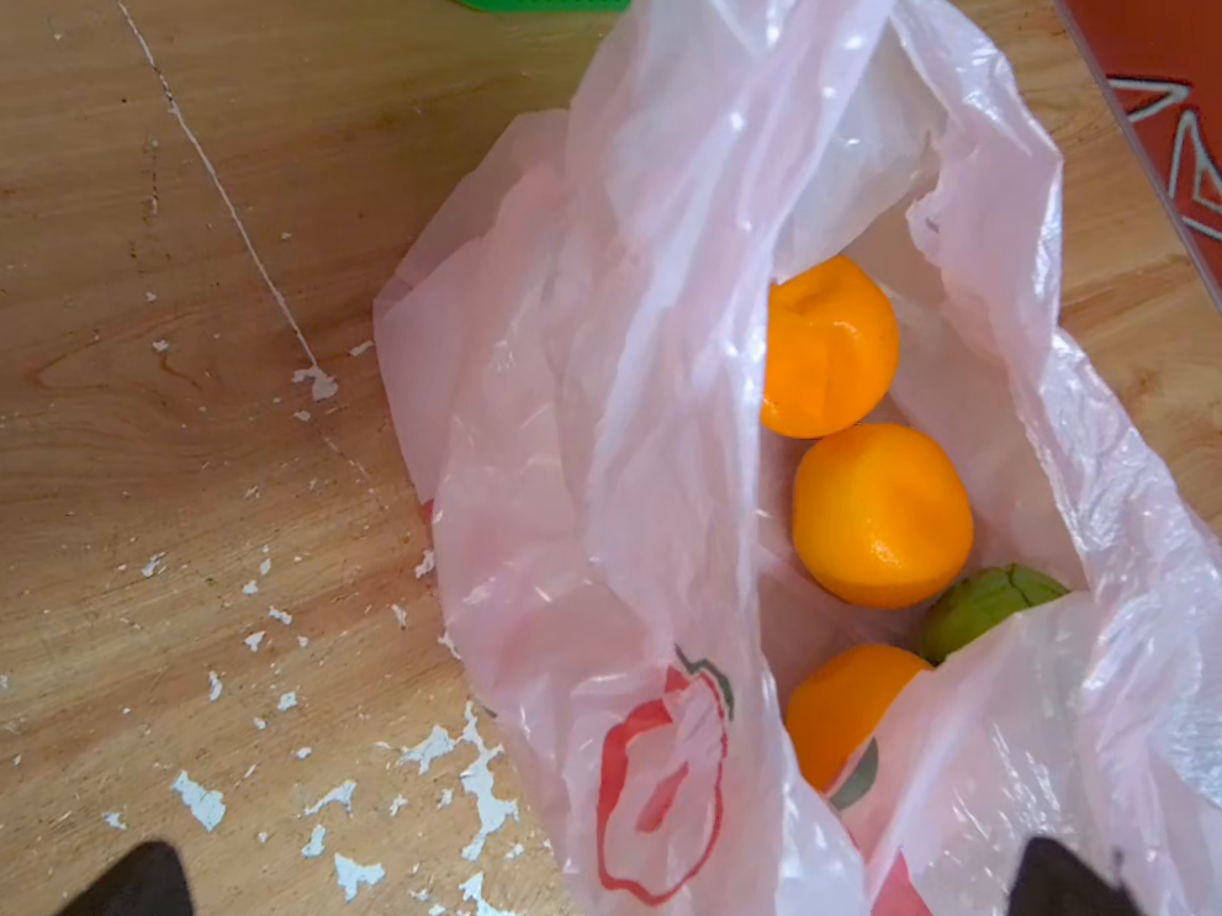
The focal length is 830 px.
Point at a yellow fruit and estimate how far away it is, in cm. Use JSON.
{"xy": [882, 497], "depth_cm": 33.8}
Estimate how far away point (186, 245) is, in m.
0.321
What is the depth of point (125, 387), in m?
0.299
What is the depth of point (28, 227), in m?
0.303
